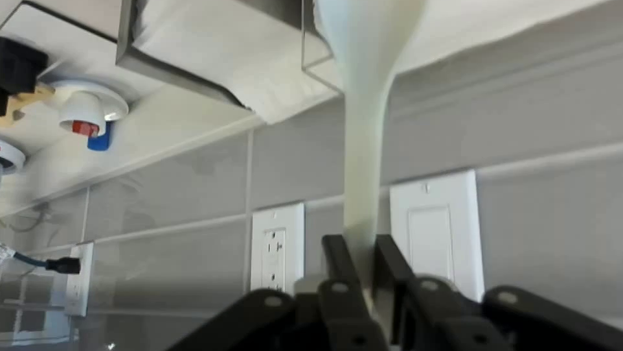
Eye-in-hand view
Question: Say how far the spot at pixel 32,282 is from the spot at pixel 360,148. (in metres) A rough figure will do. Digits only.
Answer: 0.86

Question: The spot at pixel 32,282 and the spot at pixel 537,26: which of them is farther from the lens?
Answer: spot at pixel 32,282

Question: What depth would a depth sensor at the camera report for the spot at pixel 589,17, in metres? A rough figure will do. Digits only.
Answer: 0.33

